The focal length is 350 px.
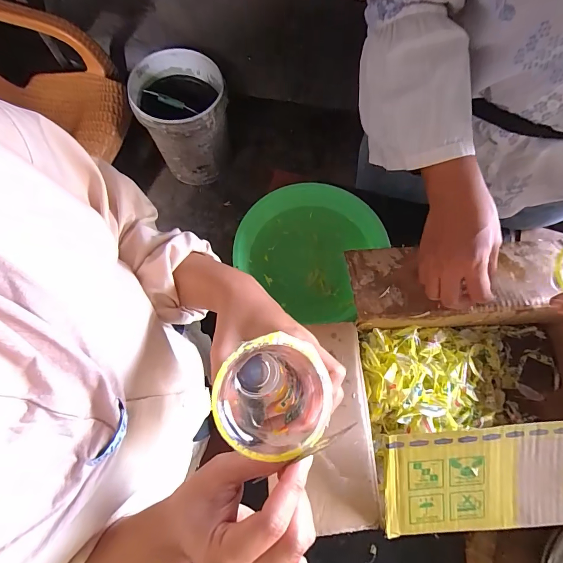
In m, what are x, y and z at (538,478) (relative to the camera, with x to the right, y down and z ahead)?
(0.276, 0.211, 0.371)

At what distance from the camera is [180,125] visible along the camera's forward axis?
1.077m

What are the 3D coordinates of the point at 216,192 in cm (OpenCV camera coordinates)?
(-26.0, -35.7, 140.7)

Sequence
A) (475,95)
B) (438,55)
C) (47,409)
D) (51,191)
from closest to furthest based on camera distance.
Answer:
(47,409), (51,191), (438,55), (475,95)

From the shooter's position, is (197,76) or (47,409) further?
(197,76)

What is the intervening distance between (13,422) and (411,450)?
34.6 cm

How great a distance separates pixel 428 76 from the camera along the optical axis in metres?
0.353

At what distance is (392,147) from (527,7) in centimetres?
15.4

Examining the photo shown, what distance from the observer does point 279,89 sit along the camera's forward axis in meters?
1.299

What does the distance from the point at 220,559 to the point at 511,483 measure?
0.345m

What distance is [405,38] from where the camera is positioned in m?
0.356

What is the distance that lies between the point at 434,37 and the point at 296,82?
1051 millimetres

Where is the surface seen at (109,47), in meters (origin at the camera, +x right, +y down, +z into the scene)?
(-0.659, -0.897, 1.354)

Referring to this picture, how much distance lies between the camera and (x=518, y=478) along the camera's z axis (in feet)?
1.216

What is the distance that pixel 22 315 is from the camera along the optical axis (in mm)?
199

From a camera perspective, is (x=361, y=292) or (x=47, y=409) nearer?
(x=47, y=409)

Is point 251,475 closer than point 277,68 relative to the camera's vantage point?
Yes

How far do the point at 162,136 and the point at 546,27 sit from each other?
1081mm

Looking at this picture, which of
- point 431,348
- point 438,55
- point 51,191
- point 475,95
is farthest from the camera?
point 431,348

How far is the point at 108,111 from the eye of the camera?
1.152m

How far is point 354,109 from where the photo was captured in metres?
1.270

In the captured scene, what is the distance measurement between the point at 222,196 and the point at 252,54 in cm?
50.9

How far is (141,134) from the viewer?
1197mm
